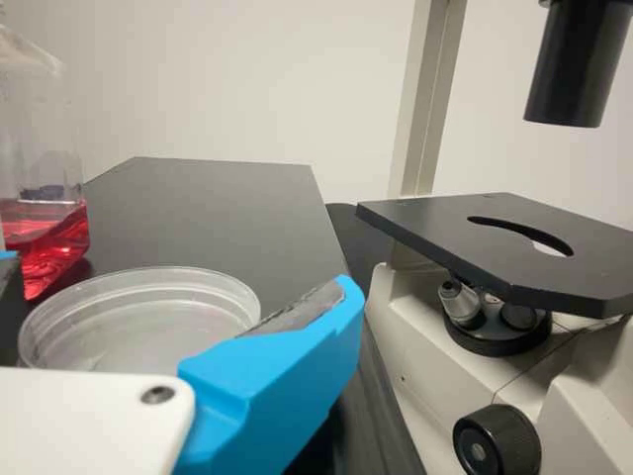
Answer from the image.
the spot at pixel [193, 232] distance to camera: 33.7 cm
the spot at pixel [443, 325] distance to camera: 35.1 cm
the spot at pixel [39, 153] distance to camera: 22.3 cm
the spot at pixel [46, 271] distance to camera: 23.6 cm
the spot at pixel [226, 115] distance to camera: 105.5 cm
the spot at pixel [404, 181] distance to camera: 41.6 cm
